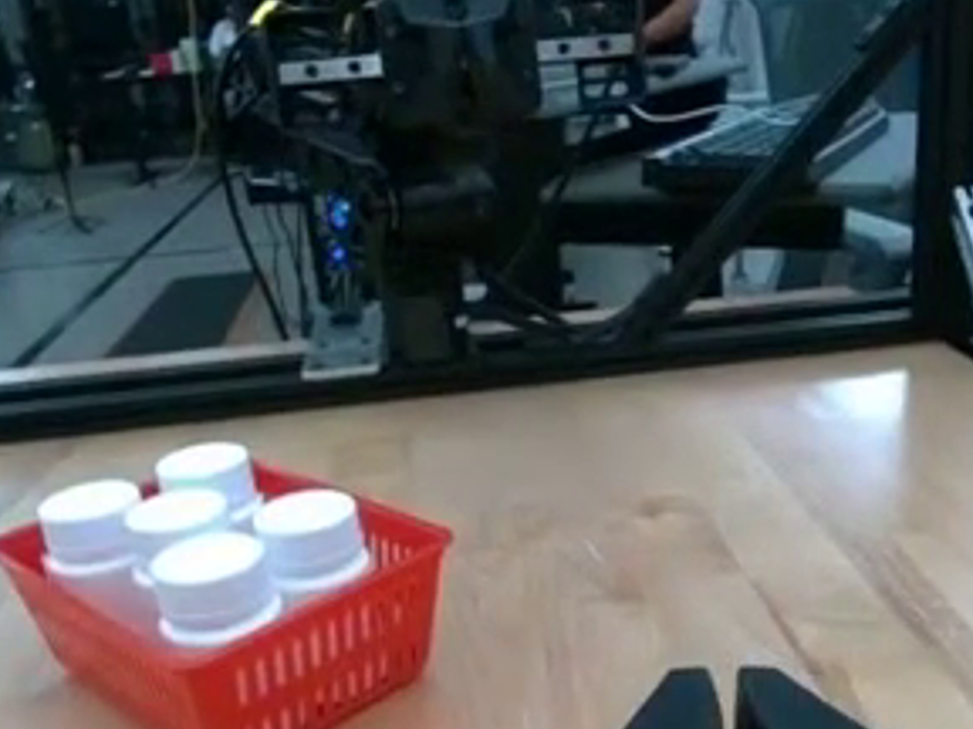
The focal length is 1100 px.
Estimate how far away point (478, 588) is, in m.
0.484
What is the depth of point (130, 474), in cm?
63.4
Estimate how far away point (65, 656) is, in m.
0.428
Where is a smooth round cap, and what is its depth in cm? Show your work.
Position in the image: (211, 572)
Opposite edges: (157, 600), (266, 563)
Size in the image = sqrt((266 - 157)^2 + (600 - 563)^2) = 115 px
True size: about 3.6 cm
Distance from the camera = focal length * true size / size in the image = 1100 * 3.6 / 115 = 34.4 cm
